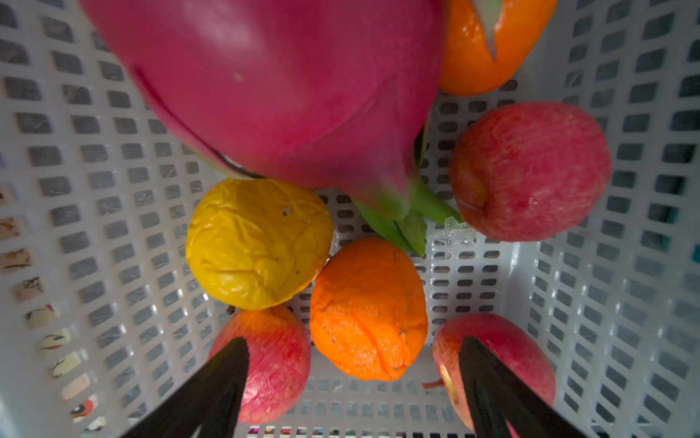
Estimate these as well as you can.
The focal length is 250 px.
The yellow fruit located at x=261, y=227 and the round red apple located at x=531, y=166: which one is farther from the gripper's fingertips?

The round red apple

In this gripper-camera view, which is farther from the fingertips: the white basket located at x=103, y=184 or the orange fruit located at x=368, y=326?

The white basket

